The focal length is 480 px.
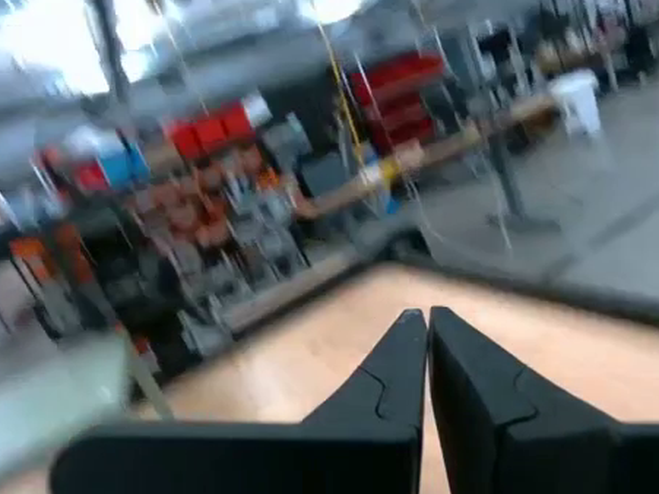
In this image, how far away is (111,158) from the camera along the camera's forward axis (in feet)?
6.89

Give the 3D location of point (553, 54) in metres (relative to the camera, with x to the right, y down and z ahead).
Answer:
(2.375, -2.045, 4.758)

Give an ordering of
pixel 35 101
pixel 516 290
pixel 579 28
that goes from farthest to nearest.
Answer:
pixel 579 28, pixel 35 101, pixel 516 290

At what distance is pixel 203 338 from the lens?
74.7 centimetres

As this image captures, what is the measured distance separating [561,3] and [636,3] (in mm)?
887

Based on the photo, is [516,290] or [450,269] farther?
[450,269]

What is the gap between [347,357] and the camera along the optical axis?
0.56m

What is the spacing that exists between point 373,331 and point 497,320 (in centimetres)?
16.5

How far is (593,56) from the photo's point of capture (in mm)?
4751

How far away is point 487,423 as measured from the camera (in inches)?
2.40

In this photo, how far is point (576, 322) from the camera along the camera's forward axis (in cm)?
42.3

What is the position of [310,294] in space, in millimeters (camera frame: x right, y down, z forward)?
(-29, 78, 784)

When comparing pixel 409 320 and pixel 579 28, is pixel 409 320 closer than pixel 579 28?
Yes

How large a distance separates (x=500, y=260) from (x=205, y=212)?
64.26 inches

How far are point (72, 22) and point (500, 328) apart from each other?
166.84 inches

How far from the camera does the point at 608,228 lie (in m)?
2.46

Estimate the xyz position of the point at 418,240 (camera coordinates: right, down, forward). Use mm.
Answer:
(162, -12, 840)

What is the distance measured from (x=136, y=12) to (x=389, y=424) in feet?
15.91

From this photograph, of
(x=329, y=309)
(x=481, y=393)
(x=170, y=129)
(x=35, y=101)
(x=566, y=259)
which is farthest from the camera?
(x=35, y=101)

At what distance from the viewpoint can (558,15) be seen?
4692 millimetres

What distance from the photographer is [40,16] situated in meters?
3.66

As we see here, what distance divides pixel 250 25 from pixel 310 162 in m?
2.61
